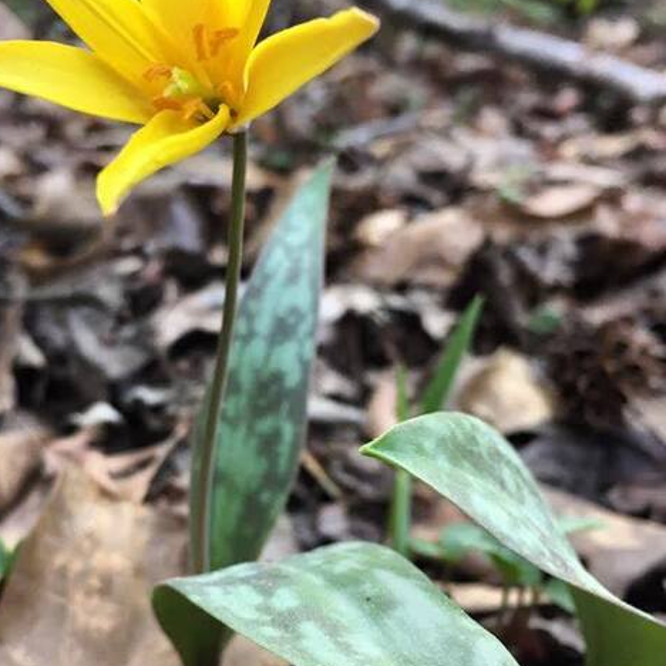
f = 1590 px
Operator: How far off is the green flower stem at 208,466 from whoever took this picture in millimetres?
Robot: 267 millimetres
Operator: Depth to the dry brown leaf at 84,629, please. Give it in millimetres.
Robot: 309 millimetres
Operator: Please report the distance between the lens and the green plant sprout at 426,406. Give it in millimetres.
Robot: 328 millimetres
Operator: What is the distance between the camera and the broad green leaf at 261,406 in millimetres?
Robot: 297 millimetres
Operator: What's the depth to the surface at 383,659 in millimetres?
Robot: 217 millimetres
